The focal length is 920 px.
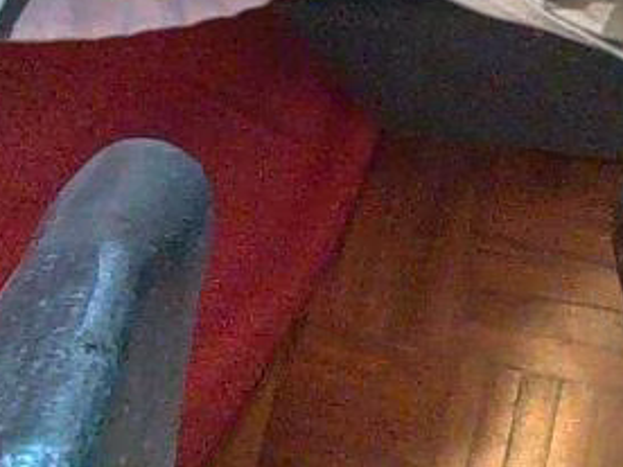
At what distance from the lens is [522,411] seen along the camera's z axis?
609 millimetres

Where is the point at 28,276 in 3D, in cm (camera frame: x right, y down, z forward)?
(-2.2, 0.3, 7.2)

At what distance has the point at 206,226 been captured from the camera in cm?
9.9

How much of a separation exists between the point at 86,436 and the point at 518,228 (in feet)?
1.963

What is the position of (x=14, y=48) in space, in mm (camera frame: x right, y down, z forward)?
(-145, -91, 439)

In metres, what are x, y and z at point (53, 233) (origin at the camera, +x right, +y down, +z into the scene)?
(-0.022, 0.000, 0.078)

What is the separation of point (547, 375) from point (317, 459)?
0.172m

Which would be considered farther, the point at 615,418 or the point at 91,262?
the point at 615,418

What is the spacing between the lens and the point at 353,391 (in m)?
0.656

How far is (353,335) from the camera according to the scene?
2.187 feet

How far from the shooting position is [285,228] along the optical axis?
2.074 ft

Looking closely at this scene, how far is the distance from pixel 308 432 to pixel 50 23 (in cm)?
38.3

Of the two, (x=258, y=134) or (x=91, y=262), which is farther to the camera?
(x=258, y=134)

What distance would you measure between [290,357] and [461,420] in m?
0.136

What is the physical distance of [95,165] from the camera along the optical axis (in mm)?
95

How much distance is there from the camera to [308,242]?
0.652 m

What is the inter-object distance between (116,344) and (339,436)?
0.602m

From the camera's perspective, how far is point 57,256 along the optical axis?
0.241 ft

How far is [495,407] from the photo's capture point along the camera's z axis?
0.615m
